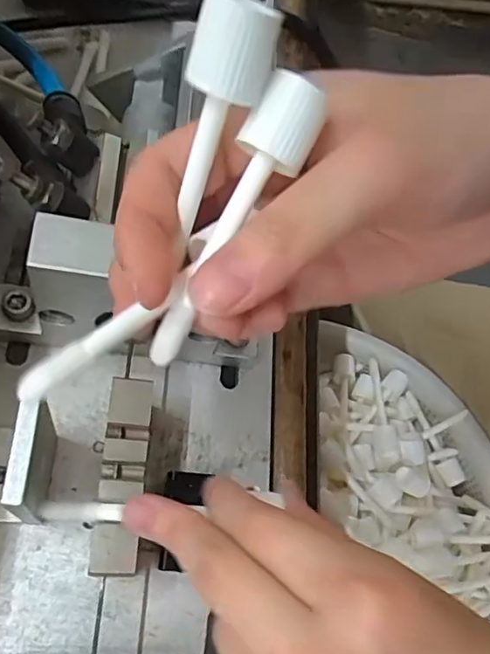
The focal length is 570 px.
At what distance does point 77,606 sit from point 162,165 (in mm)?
161

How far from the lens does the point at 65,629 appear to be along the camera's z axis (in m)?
0.205

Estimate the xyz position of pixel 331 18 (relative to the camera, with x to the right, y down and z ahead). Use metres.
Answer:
(0.221, -0.763, 1.477)

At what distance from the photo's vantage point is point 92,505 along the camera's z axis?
19.6cm

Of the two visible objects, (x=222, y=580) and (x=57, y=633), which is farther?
(x=57, y=633)

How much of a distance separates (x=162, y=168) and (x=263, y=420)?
0.131 m

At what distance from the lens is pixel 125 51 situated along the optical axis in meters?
0.383

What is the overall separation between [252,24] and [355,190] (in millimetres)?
43

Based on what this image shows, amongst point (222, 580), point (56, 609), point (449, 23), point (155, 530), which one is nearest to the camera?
point (222, 580)

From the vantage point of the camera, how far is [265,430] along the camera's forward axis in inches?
9.99

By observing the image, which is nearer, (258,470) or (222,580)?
(222,580)

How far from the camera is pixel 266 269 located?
14.3cm

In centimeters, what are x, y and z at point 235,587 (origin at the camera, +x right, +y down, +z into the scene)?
(-0.2, 6.9, 14.5)

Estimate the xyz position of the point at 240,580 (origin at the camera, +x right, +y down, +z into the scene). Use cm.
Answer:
(-0.1, 6.7, 14.5)

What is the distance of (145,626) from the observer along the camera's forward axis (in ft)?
0.692

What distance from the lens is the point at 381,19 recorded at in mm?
1441

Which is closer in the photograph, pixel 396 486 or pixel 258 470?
pixel 258 470

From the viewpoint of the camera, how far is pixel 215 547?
15.9 centimetres

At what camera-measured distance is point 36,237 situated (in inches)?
7.59

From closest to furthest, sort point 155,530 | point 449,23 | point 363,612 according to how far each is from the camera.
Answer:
point 363,612 → point 155,530 → point 449,23

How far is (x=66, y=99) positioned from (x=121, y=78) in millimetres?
48

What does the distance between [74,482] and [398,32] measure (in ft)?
4.985

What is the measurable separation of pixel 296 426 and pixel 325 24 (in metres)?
1.465
